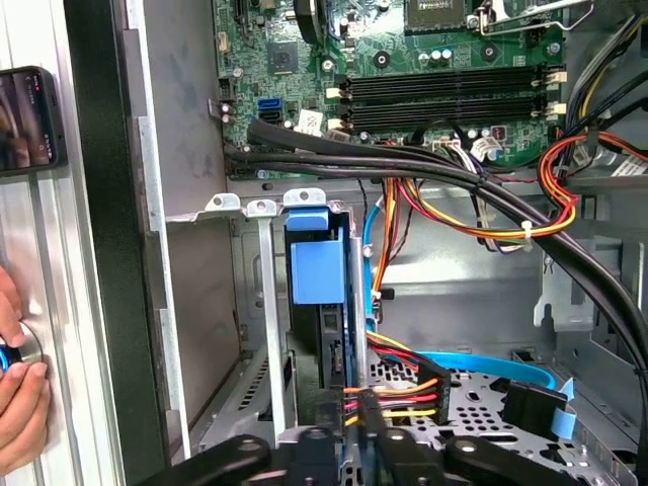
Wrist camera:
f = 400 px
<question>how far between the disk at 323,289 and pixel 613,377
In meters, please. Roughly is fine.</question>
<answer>0.20 meters</answer>
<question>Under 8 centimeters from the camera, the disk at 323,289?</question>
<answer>no</answer>
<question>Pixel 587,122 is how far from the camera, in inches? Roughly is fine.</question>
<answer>11 inches</answer>
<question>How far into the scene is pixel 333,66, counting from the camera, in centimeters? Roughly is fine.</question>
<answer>29 centimeters</answer>
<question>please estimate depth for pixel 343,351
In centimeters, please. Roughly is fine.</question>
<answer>18 centimeters</answer>
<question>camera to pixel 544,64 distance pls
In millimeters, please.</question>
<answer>265 millimeters</answer>
